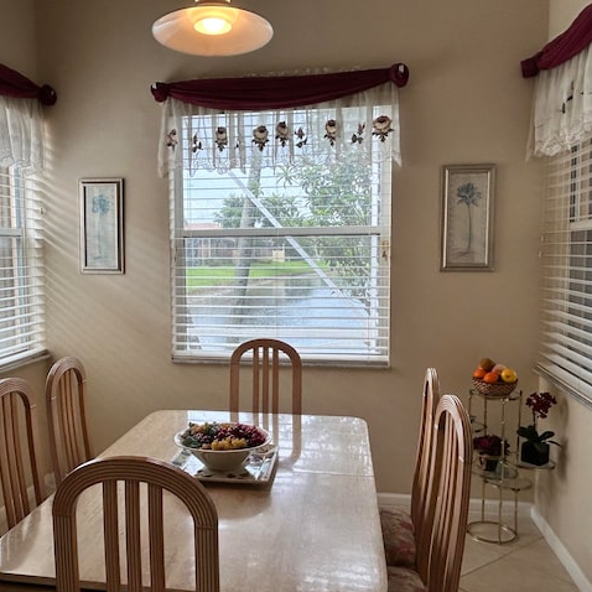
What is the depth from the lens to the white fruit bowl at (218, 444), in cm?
179.0
